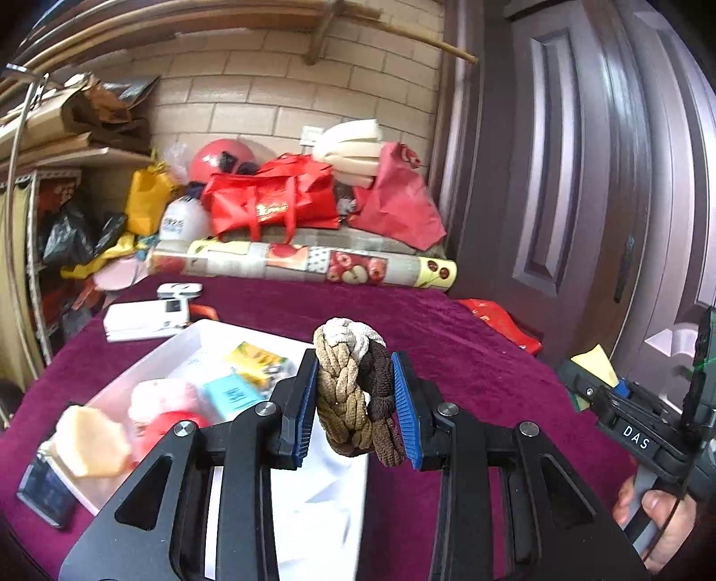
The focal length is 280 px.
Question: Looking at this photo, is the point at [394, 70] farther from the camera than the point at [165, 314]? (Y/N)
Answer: Y

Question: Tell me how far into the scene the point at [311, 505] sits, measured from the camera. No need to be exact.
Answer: about 7 inches

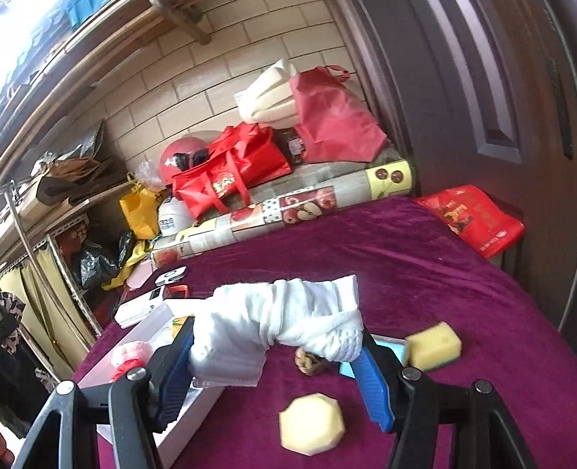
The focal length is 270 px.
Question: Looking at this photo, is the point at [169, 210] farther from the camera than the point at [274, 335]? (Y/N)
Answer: Y

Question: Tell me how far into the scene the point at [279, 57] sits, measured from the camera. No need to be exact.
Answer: about 39 inches

